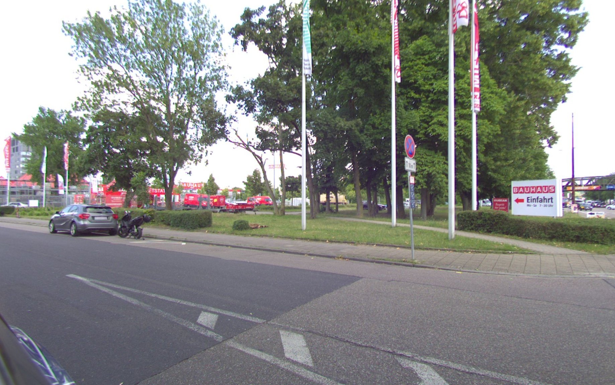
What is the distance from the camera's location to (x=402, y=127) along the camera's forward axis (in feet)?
63.6

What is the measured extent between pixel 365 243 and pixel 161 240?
8529mm

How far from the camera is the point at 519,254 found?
9140mm

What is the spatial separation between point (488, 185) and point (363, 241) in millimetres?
17246

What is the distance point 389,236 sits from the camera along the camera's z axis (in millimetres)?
12984

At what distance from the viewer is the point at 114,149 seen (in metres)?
32.4

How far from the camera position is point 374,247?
10810mm

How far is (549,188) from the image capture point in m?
18.4

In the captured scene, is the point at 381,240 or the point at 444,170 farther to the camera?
the point at 444,170

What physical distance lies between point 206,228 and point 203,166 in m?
17.6

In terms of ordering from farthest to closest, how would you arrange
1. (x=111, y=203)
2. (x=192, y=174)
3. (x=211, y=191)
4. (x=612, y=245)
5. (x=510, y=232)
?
(x=211, y=191) → (x=111, y=203) → (x=192, y=174) → (x=510, y=232) → (x=612, y=245)

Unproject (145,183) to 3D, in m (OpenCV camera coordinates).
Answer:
(-13.33, -0.69, 27.32)

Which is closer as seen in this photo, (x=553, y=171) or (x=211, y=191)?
(x=553, y=171)

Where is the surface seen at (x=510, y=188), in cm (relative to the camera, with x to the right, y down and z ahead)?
(1420, -30, 2341)

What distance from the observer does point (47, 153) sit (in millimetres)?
70944

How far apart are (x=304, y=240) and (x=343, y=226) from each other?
579 centimetres

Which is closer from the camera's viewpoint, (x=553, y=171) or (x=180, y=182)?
(x=553, y=171)

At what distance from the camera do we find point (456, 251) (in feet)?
31.6

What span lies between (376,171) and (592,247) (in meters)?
15.2

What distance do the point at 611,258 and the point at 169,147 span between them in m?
32.2

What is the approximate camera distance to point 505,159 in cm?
2415

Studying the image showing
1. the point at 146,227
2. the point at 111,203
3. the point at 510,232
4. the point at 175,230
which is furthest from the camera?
the point at 111,203

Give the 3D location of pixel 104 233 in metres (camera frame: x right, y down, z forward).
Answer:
(-9.42, 1.84, 15.44)
